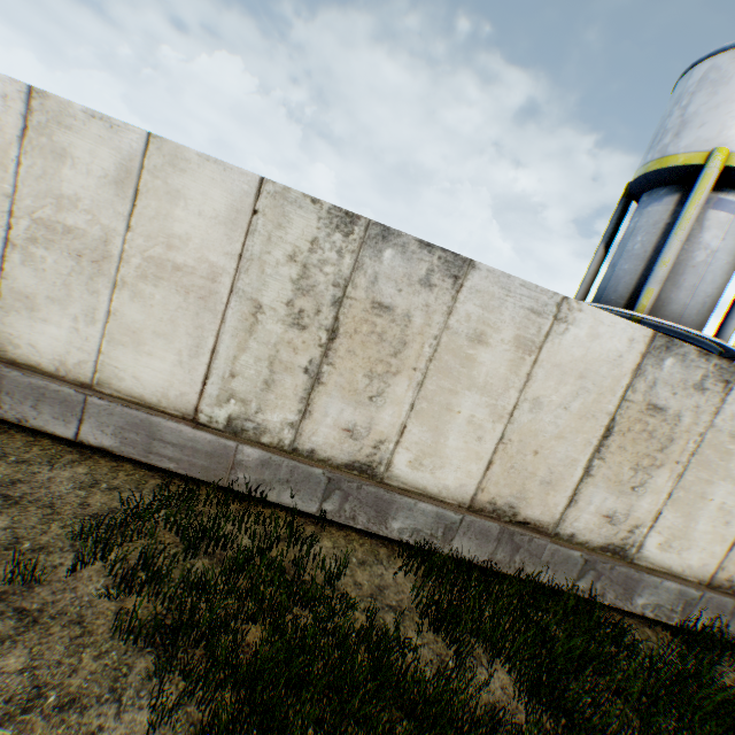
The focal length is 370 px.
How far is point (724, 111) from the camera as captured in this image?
388 inches

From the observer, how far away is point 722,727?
3.78 metres

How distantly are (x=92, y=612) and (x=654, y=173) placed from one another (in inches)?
617

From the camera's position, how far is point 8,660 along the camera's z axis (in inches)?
94.8

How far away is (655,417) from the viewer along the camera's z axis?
4664 millimetres

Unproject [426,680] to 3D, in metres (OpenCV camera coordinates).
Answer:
(0.46, 2.46, 2.88)

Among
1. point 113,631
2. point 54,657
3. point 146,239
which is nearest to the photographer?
point 54,657

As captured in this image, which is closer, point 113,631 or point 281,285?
point 113,631

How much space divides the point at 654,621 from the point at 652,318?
7.71m

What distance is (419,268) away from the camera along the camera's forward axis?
13.8ft

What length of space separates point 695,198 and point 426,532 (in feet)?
38.3

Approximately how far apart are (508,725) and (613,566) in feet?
9.46

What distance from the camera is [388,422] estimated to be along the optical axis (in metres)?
4.57

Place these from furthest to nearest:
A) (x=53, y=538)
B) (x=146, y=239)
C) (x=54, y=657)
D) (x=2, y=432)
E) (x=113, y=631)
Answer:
(x=2, y=432) → (x=146, y=239) → (x=53, y=538) → (x=113, y=631) → (x=54, y=657)

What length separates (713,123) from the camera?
9.97 metres

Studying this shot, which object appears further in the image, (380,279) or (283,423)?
(283,423)

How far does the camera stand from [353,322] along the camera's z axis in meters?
4.31

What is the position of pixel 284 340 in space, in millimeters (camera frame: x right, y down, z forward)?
(-981, -318, 4328)

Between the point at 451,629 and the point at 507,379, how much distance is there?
2852 mm

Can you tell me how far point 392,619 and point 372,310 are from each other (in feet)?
10.9

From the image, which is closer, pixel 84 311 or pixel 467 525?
pixel 84 311

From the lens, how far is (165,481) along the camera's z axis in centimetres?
460

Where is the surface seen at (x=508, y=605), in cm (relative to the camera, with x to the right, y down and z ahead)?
(170, 288, 445)
